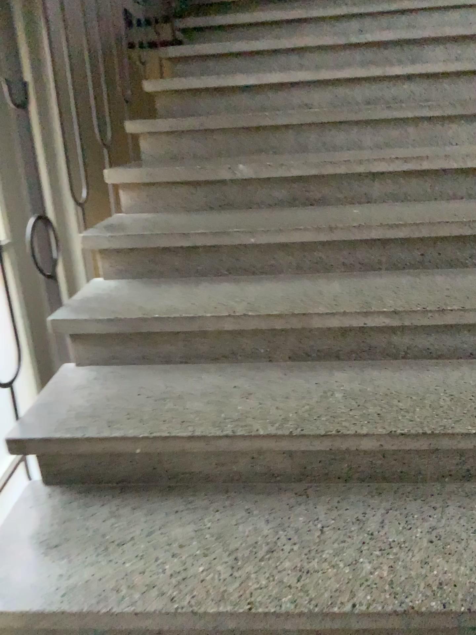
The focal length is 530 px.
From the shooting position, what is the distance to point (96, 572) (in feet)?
3.35

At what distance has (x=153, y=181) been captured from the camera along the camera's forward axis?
1.91 meters

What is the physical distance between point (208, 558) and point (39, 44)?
6.87 ft

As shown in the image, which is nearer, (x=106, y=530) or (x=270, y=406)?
(x=106, y=530)

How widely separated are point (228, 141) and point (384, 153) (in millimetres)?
623

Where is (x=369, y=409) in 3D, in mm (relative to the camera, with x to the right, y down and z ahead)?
(305, 227, 1216)

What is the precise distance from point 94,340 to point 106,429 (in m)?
0.35

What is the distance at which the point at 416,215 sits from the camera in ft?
5.49

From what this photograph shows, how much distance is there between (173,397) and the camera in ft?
4.34

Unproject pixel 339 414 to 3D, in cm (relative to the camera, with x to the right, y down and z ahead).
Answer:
(23, 24, 121)

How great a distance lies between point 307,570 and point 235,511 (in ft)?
0.73

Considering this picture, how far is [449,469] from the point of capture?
1210mm

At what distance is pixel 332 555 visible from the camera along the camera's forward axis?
1.03 meters

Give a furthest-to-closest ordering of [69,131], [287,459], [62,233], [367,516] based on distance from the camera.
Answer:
1. [69,131]
2. [62,233]
3. [287,459]
4. [367,516]

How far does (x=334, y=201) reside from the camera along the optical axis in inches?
73.6

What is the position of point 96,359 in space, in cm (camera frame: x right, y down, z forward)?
(-40, 14, 149)

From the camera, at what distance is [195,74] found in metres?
2.61

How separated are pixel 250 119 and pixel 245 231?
641mm

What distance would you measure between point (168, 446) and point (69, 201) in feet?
4.94

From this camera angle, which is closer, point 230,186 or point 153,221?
point 153,221

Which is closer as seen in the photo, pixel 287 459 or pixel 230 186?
pixel 287 459

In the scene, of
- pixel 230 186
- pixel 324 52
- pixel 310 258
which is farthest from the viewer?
pixel 324 52

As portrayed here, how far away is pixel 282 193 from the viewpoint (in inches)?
74.8
